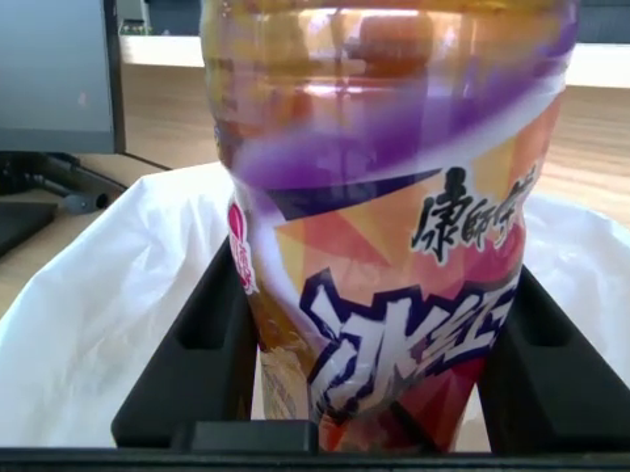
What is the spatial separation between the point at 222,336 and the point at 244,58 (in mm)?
51

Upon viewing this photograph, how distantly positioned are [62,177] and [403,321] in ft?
1.672

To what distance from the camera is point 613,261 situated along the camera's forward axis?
0.134 metres

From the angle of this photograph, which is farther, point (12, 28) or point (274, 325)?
point (12, 28)

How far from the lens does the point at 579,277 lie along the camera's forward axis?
0.459 ft

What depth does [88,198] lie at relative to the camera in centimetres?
45.3

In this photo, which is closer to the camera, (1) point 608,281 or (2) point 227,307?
(2) point 227,307

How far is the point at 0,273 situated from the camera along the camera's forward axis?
0.357 meters

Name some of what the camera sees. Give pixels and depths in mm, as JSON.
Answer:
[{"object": "bottle", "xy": [389, 224], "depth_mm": 64}, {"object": "bag", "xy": [82, 302], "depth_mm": 136}]

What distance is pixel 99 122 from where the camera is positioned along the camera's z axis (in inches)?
11.89

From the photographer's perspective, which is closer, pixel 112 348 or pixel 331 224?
pixel 331 224

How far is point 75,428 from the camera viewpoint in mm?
136

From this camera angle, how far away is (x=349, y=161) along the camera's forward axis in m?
0.060

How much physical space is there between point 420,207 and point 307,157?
18 mm

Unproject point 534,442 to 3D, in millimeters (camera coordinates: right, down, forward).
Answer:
(35, 33, 68)

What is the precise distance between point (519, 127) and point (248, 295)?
5.7 centimetres

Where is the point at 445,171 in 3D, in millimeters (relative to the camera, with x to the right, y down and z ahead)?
(19, -9, 61)

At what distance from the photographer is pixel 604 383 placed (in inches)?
2.73
